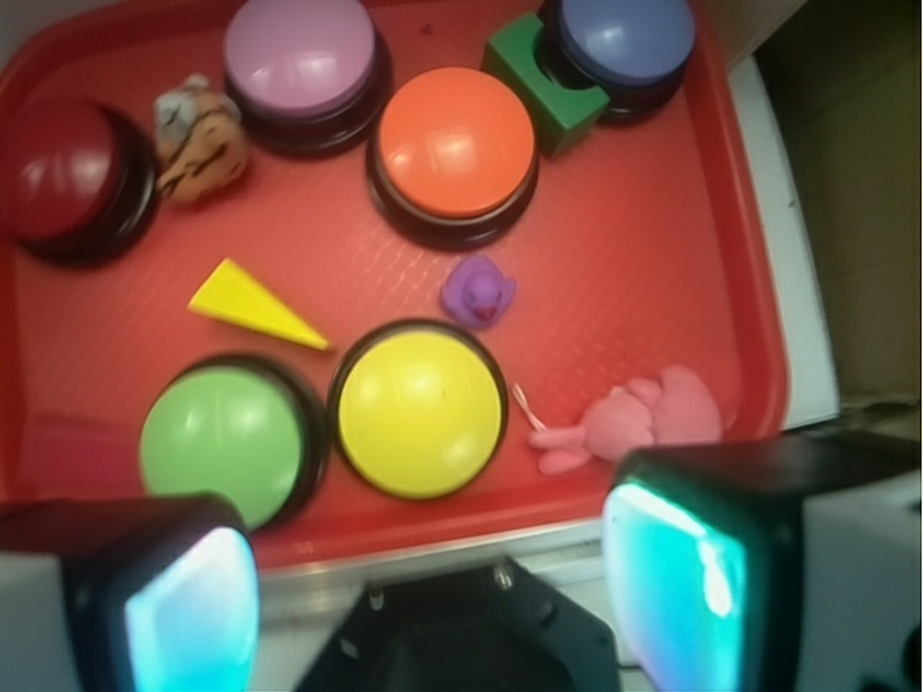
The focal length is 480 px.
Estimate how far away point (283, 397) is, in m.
0.207
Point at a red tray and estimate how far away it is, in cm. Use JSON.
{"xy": [636, 253], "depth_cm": 25.2}
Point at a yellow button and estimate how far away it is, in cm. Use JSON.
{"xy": [421, 410], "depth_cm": 20.2}
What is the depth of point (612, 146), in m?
0.256
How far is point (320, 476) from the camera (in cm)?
22.3
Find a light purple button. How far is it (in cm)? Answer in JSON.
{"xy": [299, 56], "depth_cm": 21.4}
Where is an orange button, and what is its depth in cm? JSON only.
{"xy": [456, 140], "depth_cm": 21.5}
